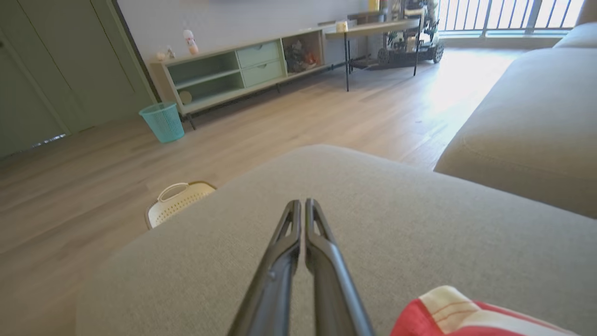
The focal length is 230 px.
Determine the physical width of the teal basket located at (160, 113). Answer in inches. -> ~8.6 inches
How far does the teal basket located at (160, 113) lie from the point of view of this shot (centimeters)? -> ~161.2 centimeters
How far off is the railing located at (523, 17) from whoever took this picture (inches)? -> ~99.7 inches
